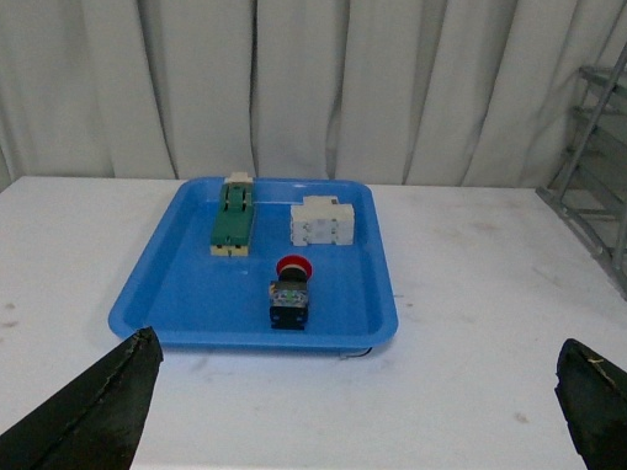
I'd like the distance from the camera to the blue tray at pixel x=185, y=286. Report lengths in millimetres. Around 536 millimetres.
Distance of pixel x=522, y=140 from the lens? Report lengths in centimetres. Somewhere near 70.6 centimetres.
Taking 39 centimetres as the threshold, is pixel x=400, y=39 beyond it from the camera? yep
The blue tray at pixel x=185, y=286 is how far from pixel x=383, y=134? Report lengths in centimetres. Estimated: 35.5 centimetres.
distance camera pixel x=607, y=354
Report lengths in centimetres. 46.9 centimetres or so.
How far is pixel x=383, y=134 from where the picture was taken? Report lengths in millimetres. Looks like 705 millimetres.
